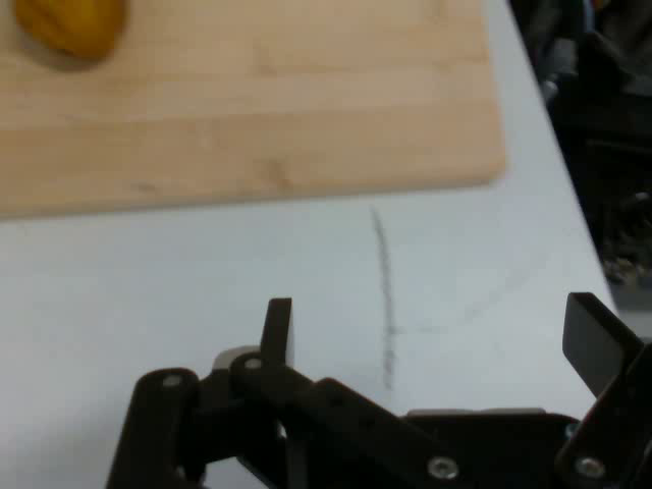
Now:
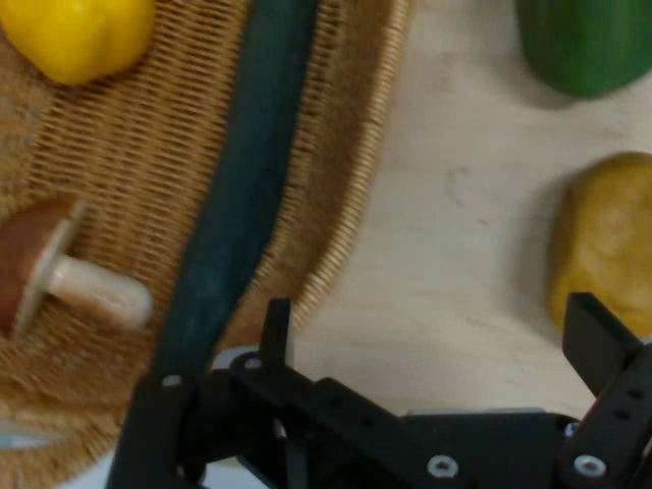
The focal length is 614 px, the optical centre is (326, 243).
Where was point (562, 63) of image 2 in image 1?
out of view
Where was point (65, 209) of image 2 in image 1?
out of view
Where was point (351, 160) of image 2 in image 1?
out of view
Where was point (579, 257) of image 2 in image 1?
out of view
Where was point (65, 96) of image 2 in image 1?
out of view
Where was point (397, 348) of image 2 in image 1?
out of view
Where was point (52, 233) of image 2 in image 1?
out of view
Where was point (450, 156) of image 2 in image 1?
out of view
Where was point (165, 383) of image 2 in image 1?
on the gripper
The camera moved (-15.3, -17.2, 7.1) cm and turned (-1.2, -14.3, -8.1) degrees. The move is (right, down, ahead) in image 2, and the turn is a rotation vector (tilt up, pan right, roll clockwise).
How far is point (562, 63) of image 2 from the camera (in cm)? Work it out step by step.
Match in image 1: out of view, so can't triangulate
Depth ≈ 30.4 cm
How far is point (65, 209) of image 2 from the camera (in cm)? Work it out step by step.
Match in image 1: out of view, so can't triangulate
Depth ≈ 30.7 cm
